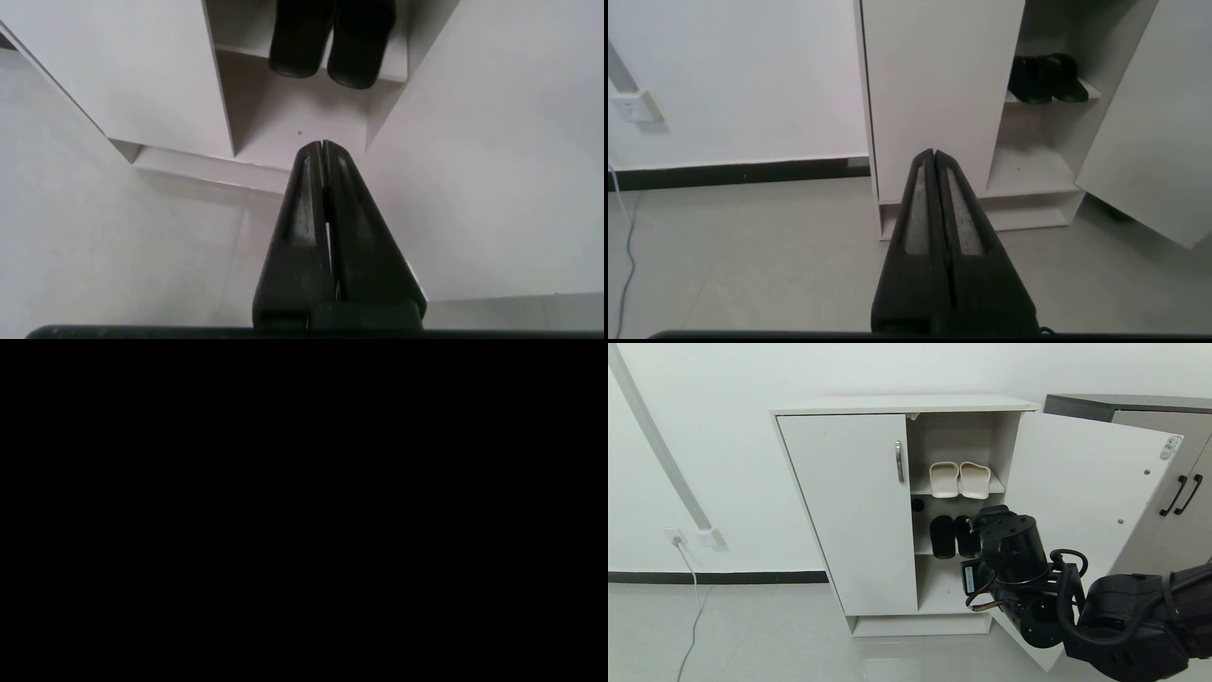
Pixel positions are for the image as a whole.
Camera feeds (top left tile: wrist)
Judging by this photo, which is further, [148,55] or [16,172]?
[16,172]

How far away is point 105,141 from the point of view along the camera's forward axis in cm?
80.6

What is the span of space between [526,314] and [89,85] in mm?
1061

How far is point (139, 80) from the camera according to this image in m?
0.502

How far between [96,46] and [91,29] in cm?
3.2

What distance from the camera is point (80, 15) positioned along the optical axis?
40.1cm

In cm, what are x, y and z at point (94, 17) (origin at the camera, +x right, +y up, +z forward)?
(-26.9, 20.0, 40.1)

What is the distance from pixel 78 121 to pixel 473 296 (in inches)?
44.98

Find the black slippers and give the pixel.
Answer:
(359, 45)

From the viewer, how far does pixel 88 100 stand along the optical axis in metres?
0.576

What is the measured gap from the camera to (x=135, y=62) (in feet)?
1.525

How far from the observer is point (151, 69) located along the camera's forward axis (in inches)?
18.68

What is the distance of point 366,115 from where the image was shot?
68.0cm

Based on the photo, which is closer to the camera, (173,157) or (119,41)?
(119,41)

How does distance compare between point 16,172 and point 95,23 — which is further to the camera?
point 16,172

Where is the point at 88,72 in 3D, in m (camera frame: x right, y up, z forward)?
(-0.348, 0.160, 0.505)

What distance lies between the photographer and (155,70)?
18.71 inches

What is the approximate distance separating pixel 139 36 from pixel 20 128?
0.658 meters
